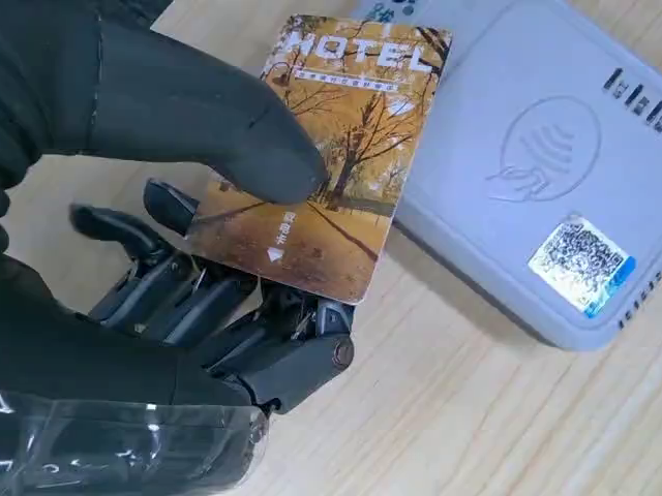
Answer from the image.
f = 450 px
Depth reading at pixel (65, 249) (centimeters)? Roughly is fine. Answer: 16
Depth reading at pixel (438, 313) (centimeters)? Roughly is fine. Answer: 14
Depth reading at pixel (387, 267) (centimeters)? Roughly is fine. Answer: 15
